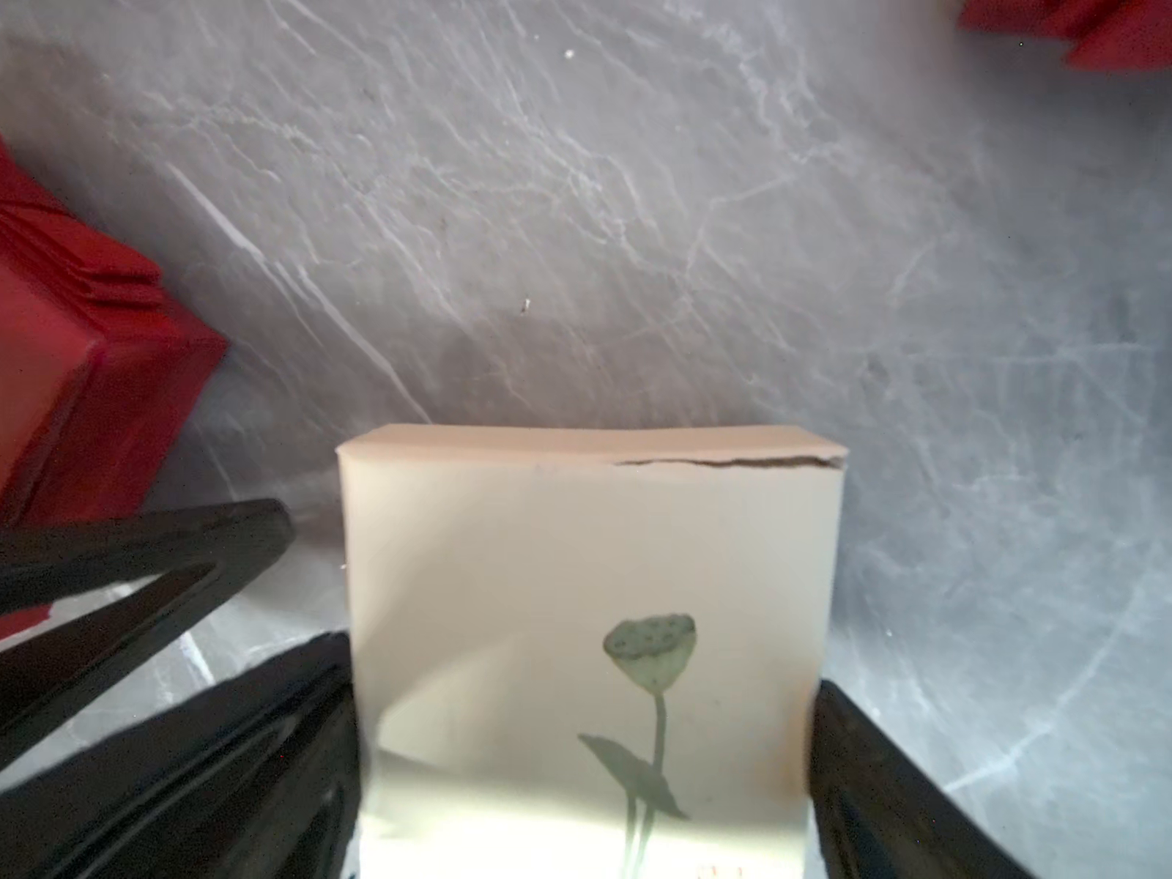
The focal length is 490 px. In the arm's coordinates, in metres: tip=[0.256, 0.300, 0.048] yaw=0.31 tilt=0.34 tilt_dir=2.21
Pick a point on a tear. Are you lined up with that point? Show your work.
Tear: pixel (736, 463)
Spot straight below the gripper: (589, 710)
Error right in the picture ≈ 0.024 m
Error up in the picture ≈ 0.047 m
Picture right, in the arm's axes = (cos(yaw), sin(yaw)) = (cos(0.31), sin(0.31)) = (0.952, 0.305)
Picture up, in the arm's axes = (-sin(yaw), cos(yaw)) = (-0.305, 0.952)
Move = error right × picture right + error up × picture up = 0.024 × (0.952, 0.305) + 0.047 × (-0.305, 0.952) = (0.009, 0.052) m
Target = tip + move = (0.256, 0.300) + (0.009, 0.052) = (0.265, 0.352) m
Distance to move = √(0.009² + 0.052²) = 0.053 m
Lined up (within 0.02 m)? 0.053 ≥ 0.02, so no
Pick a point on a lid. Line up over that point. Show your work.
Lid: pixel (506, 562)
Spot straight below the gripper: (589, 710)
Error right in the picture ≈ -0.015 m
Error up in the picture ≈ 0.030 m
Picture right, in the arm's axes = (cos(yaw), sin(yaw)) = (cos(0.31), sin(0.31)) = (0.952, 0.305)
Picture up, in the arm's axes = (-sin(yaw), cos(yaw)) = (-0.305, 0.952)
Move = error right × picture right + error up × picture up = -0.015 × (0.952, 0.305) + 0.030 × (-0.305, 0.952) = (-0.023, 0.024) m
Target = tip + move = (0.256, 0.300) + (-0.023, 0.024) = (0.233, 0.324) m
Distance to move = √((-0.023)² + 0.024²) = 0.033 m
Lined up before the move (within 0.02 m)? 0.033 ≥ 0.02, so no
